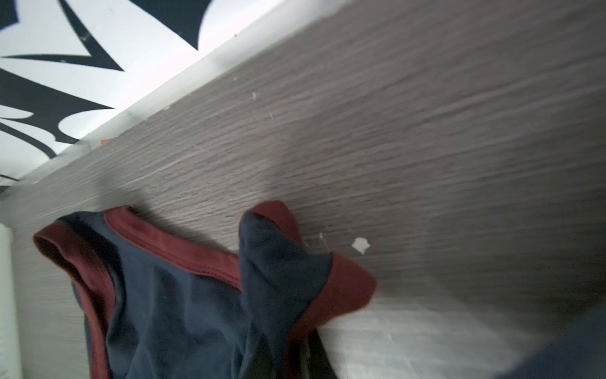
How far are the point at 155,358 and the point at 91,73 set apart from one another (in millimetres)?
218

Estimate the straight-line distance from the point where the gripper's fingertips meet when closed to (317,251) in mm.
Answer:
31

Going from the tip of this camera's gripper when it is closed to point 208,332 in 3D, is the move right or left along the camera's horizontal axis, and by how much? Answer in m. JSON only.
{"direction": "left", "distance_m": 0.055}

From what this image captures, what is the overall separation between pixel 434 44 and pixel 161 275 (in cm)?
20.9

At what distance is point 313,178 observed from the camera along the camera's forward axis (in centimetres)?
11.5

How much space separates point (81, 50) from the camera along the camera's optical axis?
160mm

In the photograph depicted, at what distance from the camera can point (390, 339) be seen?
3.87 inches

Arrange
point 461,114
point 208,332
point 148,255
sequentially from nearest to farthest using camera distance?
point 461,114
point 208,332
point 148,255

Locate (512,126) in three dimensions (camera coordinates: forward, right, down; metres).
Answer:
(0.079, 0.082, -0.022)

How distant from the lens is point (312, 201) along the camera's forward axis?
0.377ft

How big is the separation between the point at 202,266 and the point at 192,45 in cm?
15.0

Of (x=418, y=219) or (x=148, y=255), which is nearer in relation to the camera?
(x=418, y=219)

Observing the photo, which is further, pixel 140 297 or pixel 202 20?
pixel 140 297

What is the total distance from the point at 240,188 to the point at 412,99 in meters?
0.104

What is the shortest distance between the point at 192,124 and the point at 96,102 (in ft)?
0.423

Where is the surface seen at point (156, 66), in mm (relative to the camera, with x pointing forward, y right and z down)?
(173, -112, -93)

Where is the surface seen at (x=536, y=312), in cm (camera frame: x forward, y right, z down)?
(7.7, 8.8, 4.2)

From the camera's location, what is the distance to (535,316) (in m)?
0.077

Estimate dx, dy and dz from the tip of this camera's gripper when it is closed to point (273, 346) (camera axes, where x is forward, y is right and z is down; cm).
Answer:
(-2.1, -0.6, 0.0)

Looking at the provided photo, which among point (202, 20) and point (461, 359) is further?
point (202, 20)

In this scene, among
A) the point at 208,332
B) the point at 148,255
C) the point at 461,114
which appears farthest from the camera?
the point at 148,255

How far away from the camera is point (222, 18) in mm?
141

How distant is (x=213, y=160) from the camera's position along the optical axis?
0.487ft

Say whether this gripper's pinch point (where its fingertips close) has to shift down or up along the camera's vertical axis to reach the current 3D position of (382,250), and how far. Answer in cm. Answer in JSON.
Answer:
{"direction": "up", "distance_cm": 2.4}

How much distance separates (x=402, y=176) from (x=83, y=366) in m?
0.391

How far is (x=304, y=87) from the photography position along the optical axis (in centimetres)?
11.7

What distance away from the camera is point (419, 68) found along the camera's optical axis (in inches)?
3.64
